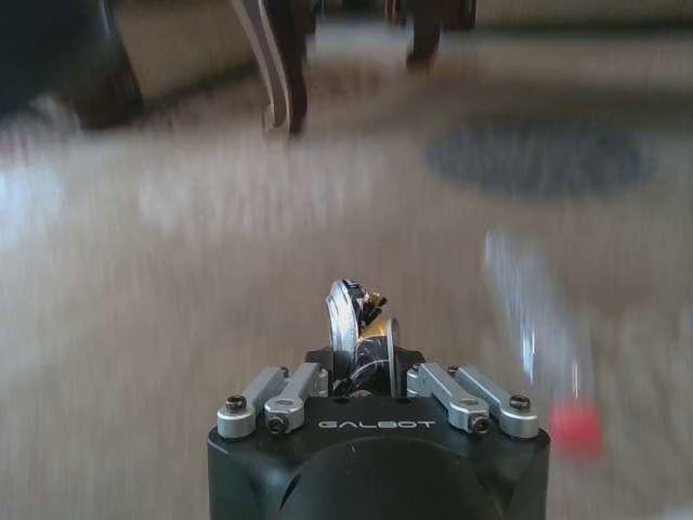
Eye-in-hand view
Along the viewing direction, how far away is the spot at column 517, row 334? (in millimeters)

436 millimeters

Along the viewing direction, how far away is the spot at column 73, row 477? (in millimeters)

352 millimeters

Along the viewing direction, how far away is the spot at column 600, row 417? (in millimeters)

349 millimeters

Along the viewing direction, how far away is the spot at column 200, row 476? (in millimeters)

346 millimeters

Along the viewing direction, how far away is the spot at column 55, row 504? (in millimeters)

335 millimeters

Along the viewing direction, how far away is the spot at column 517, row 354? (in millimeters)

414 millimeters

